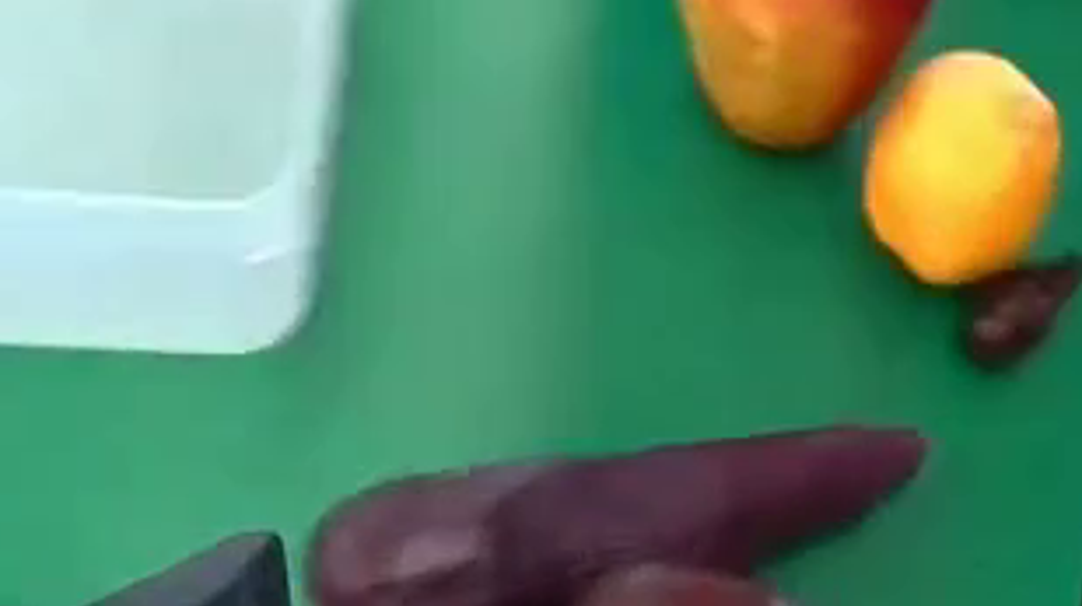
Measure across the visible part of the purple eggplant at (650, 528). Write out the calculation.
Physical span ≈ 15.3 cm
Opposite edges: (314, 585), (905, 486)
Apparent span = √((905 − 314)² + (585 − 486)²) = 599 px
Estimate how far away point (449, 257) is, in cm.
34.4
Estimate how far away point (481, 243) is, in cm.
34.9
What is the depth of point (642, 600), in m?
0.214
